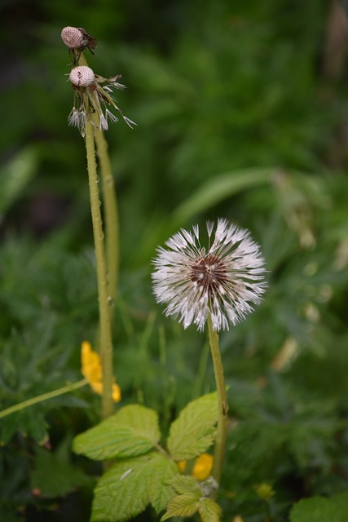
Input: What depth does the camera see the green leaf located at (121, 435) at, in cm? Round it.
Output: 40 centimeters from the camera.
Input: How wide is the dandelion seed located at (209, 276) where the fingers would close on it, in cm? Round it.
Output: About 4 centimeters, judging by the image.
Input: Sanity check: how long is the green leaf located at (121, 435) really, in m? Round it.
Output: Looks like 0.04 meters.
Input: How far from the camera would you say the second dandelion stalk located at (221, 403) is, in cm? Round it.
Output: 38 centimeters or so.
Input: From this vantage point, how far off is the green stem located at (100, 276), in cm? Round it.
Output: It's about 40 centimeters away.
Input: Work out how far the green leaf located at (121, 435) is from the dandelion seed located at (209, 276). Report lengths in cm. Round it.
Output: Around 9 centimeters.
